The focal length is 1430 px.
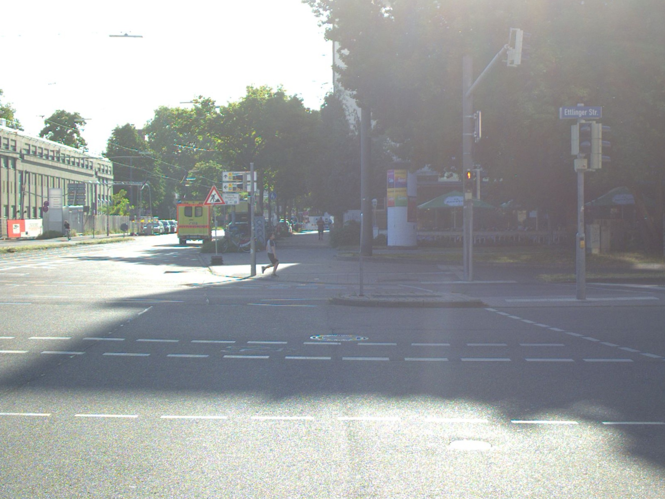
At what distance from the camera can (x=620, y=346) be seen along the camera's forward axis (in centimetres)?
1814

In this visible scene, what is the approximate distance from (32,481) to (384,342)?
1020 cm

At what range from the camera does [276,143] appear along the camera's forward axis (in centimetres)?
7666

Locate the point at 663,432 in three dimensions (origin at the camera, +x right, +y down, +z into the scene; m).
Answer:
(2.58, 1.42, 11.14)

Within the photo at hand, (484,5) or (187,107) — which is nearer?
(484,5)

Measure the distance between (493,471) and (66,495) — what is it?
279cm

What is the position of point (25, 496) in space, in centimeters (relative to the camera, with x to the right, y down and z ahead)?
(-173, 139, 810)

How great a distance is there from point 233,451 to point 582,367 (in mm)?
6894

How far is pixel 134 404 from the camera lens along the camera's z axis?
40.2ft

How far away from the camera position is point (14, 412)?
11566 millimetres

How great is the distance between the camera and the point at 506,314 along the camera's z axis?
22.9m

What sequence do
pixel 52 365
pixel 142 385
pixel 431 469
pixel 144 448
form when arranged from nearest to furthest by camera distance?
pixel 431 469 < pixel 144 448 < pixel 142 385 < pixel 52 365

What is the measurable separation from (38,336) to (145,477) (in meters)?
10.2

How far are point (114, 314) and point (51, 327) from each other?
2.77m

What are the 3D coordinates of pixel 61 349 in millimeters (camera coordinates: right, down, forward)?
(-3211, 1178, 16977)

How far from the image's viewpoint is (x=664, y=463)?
965 cm

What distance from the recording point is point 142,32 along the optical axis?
2200 inches

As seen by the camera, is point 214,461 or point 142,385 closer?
point 214,461

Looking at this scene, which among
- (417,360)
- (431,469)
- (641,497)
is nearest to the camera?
(641,497)

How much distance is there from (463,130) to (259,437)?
35.5m

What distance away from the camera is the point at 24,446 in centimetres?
995

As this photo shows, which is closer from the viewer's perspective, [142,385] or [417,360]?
[142,385]

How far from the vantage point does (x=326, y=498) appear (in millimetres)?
8249
